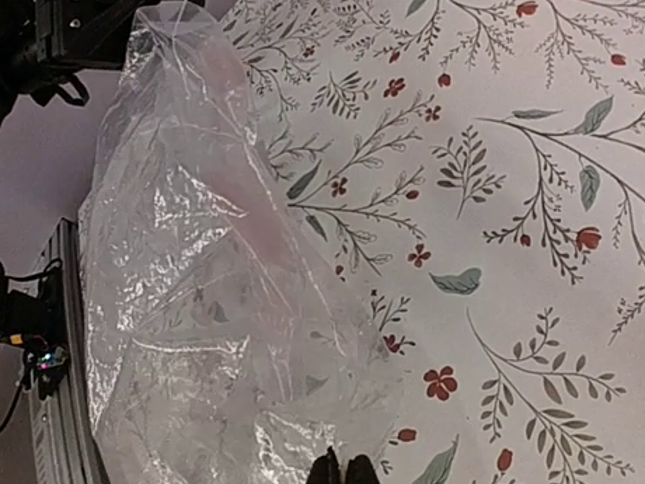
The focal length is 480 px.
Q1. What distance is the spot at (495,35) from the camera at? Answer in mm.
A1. 270 millimetres

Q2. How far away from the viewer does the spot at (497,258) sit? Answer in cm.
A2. 21.6 centimetres

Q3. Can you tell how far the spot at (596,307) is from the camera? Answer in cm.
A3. 17.6 centimetres

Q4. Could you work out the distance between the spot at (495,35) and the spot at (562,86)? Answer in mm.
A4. 68 millimetres

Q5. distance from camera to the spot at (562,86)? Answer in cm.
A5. 22.6 centimetres

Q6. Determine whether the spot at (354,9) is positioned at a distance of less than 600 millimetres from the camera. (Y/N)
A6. Y

